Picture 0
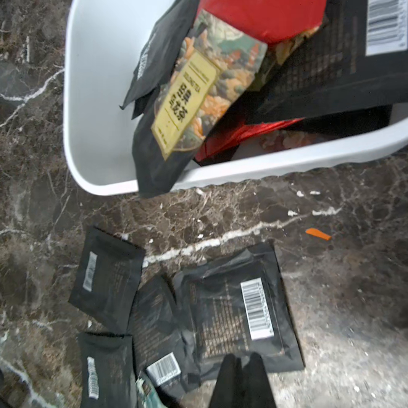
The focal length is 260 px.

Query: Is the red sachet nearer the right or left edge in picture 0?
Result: right
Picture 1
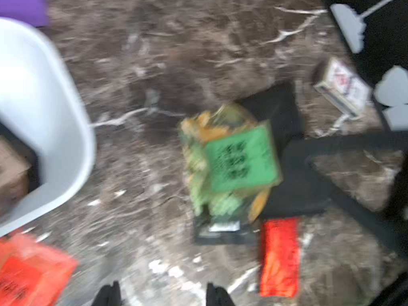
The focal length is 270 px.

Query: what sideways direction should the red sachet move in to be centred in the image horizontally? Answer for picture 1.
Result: right
